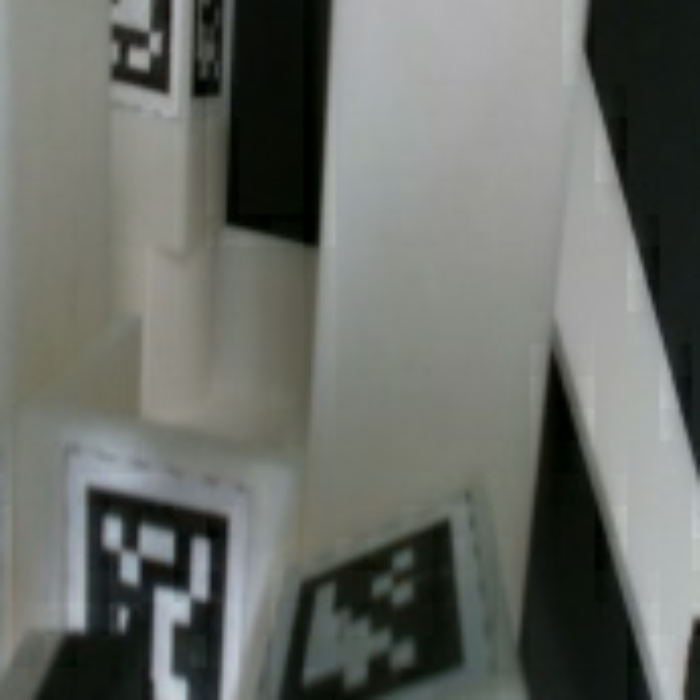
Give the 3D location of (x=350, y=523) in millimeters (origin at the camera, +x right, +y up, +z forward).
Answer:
(0, -13, 86)

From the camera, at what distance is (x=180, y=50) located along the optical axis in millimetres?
147

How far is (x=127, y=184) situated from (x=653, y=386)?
0.128m

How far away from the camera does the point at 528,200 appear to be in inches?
3.10

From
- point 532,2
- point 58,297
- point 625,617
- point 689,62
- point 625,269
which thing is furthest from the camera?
point 625,617

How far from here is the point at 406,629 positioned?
0.068m

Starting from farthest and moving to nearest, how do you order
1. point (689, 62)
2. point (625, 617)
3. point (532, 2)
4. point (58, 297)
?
1. point (625, 617)
2. point (689, 62)
3. point (58, 297)
4. point (532, 2)

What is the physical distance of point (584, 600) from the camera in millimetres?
190

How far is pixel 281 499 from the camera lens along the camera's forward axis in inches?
3.47

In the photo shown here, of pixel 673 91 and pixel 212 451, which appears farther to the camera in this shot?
pixel 673 91

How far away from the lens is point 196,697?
0.093 m

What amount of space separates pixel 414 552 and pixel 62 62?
6.9cm

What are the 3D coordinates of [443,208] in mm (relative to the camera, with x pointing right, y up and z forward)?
(12, 10, 79)

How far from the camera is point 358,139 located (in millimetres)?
79

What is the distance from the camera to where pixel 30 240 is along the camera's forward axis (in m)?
0.095

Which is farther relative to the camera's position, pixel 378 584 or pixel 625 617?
pixel 625 617

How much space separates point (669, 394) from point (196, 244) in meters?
0.118

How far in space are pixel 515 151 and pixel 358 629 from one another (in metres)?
0.037

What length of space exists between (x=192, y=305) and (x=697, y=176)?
13.7 cm

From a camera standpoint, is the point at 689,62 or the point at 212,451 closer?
the point at 212,451

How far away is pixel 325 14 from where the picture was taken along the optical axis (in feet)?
0.570

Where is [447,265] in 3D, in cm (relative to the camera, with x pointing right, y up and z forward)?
(1.2, 0.6, 8.0)

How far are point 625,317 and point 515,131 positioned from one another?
83 millimetres
